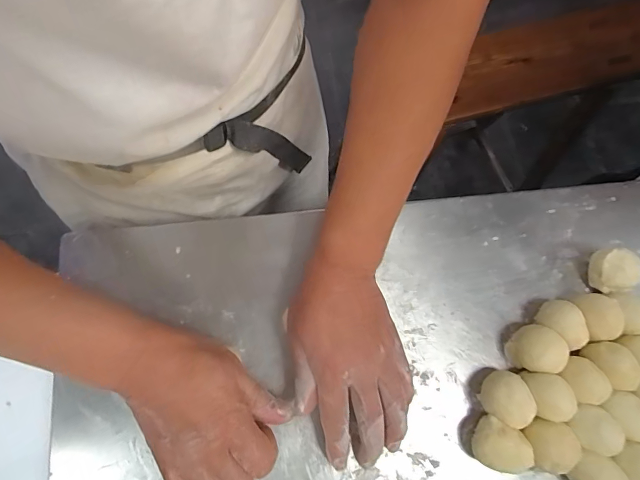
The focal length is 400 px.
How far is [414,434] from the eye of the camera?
358 mm

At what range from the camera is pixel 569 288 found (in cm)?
40.5

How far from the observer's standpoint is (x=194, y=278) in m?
0.377

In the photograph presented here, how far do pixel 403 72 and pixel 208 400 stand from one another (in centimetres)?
27.5

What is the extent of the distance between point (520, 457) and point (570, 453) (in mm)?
39

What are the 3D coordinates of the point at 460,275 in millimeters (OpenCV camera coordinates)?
(138, 36, 408)

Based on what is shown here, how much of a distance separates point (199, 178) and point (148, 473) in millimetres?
263

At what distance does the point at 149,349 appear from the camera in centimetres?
28.8

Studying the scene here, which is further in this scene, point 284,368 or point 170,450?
point 284,368

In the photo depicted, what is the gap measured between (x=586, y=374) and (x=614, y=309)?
6.4 cm

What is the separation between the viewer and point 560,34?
88.1 centimetres

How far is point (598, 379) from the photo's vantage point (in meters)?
0.351

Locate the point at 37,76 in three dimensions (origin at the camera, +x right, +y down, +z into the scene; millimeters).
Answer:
(-134, -78, 181)

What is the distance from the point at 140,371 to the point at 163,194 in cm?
17.7

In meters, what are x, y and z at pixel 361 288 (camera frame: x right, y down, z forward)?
(0.034, 0.040, 0.334)

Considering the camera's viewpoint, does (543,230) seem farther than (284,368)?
Yes

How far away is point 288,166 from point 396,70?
221 millimetres

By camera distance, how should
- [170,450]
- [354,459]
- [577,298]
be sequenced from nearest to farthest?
[170,450] < [354,459] < [577,298]

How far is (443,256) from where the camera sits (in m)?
0.413

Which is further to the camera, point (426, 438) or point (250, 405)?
point (426, 438)

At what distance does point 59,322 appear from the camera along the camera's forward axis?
10.45 inches

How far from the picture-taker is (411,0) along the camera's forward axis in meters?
0.266

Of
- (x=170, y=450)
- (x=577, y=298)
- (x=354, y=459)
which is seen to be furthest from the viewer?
(x=577, y=298)
